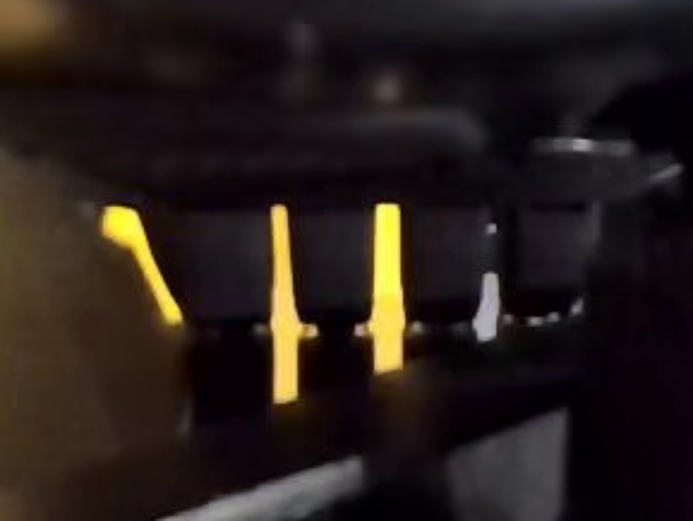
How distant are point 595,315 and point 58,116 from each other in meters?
0.050

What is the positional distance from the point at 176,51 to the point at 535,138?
3.2cm

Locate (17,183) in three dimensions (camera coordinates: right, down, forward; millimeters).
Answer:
(-43, -10, 100)

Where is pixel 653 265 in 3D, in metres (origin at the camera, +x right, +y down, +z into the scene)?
(0.025, 0.000, 0.057)

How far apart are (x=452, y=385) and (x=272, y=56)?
0.044 metres

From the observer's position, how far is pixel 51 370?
0.325 feet

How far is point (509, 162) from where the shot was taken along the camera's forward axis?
0.228 feet

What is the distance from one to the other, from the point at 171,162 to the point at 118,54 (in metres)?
0.014

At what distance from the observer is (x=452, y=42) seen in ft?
0.180

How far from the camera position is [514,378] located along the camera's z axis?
0.081m

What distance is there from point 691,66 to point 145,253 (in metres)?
0.073

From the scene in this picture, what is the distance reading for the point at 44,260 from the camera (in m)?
0.099

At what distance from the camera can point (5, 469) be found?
9.2cm

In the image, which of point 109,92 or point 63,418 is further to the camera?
point 63,418

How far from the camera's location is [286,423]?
79 millimetres

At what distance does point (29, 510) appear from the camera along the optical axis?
7.2 cm

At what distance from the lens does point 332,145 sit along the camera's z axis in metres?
0.067

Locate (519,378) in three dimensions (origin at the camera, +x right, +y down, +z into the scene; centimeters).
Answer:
(2.0, 1.3, 8.0)

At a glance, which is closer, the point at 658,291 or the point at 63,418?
the point at 658,291

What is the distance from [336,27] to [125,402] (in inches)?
2.51
